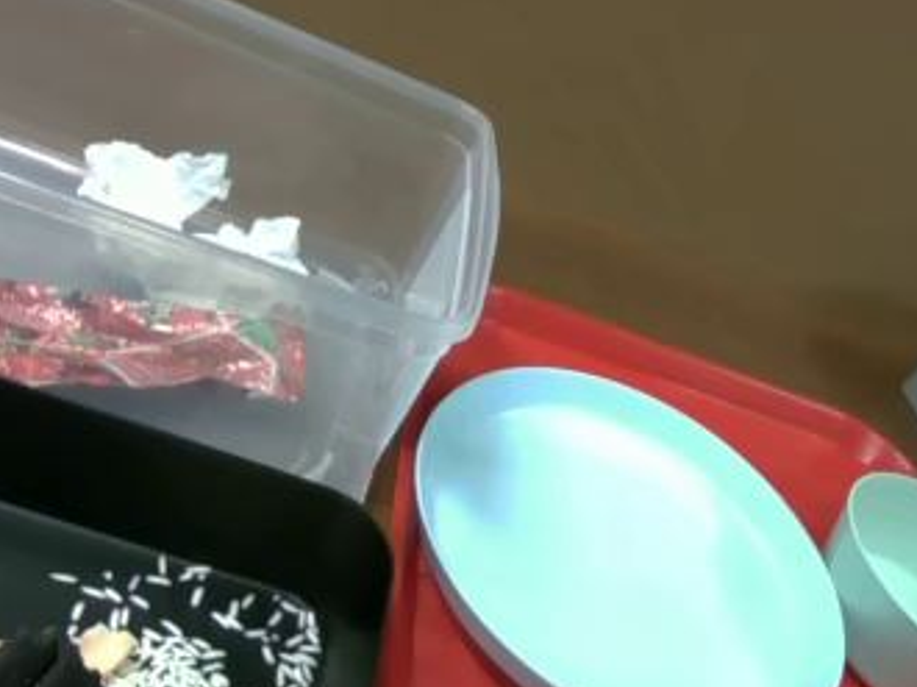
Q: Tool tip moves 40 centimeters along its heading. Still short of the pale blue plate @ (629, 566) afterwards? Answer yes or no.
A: No
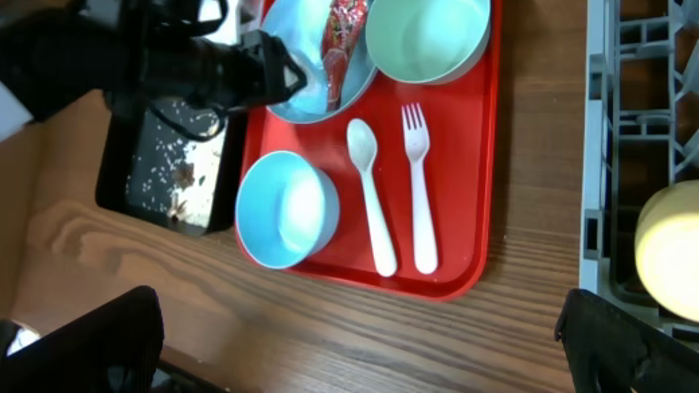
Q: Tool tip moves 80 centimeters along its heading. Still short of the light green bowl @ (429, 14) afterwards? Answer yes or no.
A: No
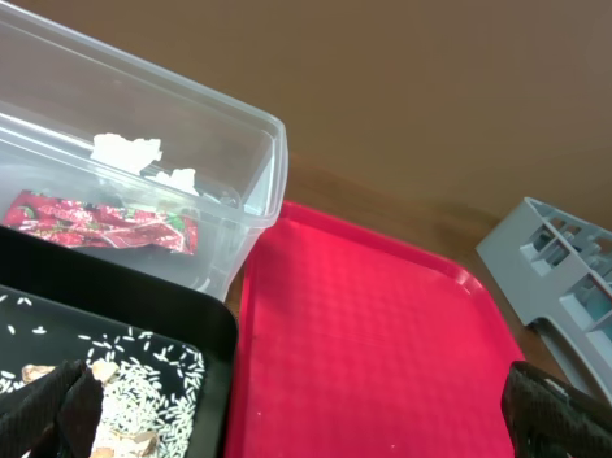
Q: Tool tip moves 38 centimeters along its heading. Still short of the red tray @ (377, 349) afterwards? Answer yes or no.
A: No
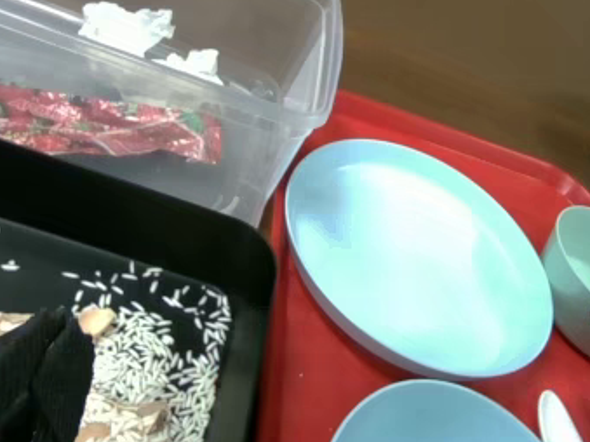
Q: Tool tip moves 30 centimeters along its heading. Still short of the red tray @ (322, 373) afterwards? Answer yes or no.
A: No
